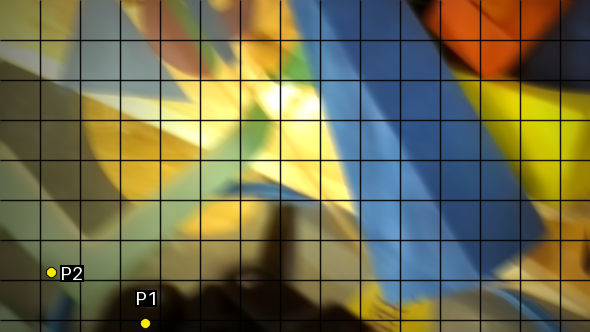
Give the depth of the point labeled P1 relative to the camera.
100 mm.

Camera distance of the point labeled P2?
150 mm.

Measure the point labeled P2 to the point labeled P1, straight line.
63 mm.

